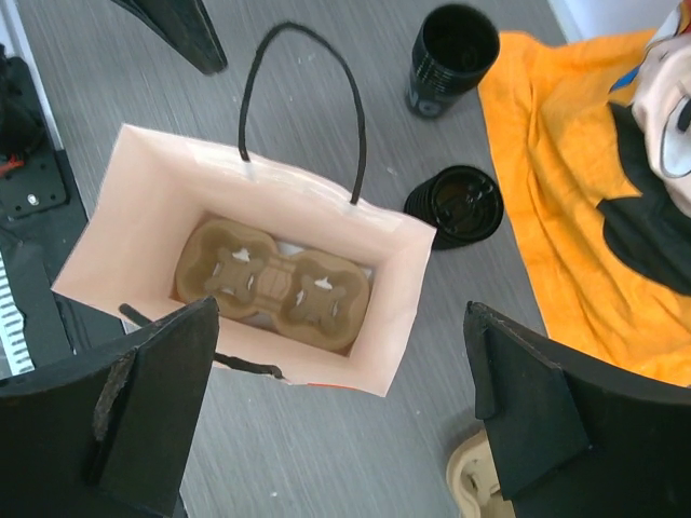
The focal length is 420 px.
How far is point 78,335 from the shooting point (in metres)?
0.488

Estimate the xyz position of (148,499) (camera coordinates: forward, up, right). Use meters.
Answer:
(0.098, -0.056, -0.046)

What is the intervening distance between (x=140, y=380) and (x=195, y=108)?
521mm

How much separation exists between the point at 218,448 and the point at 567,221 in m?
0.503

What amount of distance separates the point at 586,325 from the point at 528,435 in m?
0.530

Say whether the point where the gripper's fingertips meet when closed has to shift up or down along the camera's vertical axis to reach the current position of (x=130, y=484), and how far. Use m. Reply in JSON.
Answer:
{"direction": "down", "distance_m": 0.030}

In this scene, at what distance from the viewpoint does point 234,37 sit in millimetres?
560

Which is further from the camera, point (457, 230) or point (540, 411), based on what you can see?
point (457, 230)

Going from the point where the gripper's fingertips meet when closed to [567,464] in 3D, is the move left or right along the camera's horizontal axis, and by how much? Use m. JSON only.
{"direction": "right", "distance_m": 0.044}

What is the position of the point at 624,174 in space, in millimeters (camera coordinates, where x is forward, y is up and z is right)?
(419, 84, 277)

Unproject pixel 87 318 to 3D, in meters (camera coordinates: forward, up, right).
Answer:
(0.491, -0.071, -0.304)

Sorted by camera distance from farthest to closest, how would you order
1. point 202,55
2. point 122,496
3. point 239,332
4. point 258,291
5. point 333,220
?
point 258,291 > point 239,332 > point 333,220 > point 202,55 > point 122,496

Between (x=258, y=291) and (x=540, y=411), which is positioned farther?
(x=258, y=291)

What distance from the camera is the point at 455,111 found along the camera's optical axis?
580 mm

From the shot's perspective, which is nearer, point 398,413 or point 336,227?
point 336,227

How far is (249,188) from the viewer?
31.9 cm

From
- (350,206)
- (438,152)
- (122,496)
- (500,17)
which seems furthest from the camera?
(500,17)

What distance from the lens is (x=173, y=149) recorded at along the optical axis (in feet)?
0.907

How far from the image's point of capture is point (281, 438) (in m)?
0.497

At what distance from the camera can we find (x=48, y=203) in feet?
1.629

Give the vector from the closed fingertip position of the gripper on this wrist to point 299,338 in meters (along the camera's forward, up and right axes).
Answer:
(0.317, -0.070, -0.050)

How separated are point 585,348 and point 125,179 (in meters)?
0.555

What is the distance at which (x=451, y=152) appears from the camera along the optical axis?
57.0 centimetres

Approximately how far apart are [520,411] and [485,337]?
0.028m

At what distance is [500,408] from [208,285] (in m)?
0.438

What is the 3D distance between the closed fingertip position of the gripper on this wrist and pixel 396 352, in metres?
0.133

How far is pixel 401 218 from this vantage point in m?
0.274
